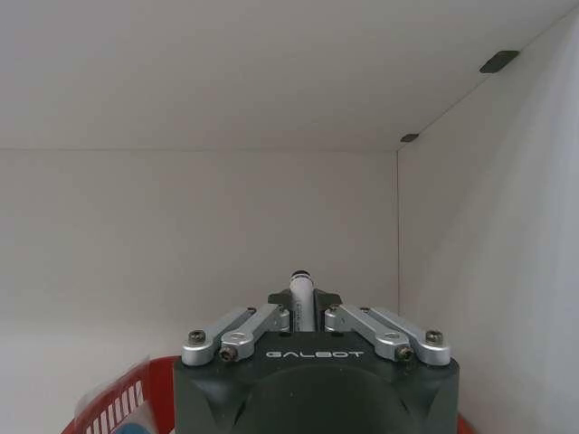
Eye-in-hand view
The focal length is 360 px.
how far away is the point at (355,162) from the camera in this shot
(Unit: cm) Format: JSON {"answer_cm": 36.6}
I need to know if the point at (141,195) is closer than 20 centimeters to the camera. Format: JSON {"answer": false}
Could you check if the point at (85,358) is closer to the camera than 23 centimeters? Format: JSON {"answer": false}
Given 70 centimeters, is the point at (371,221) nearer the camera than that? Format: JSON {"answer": true}
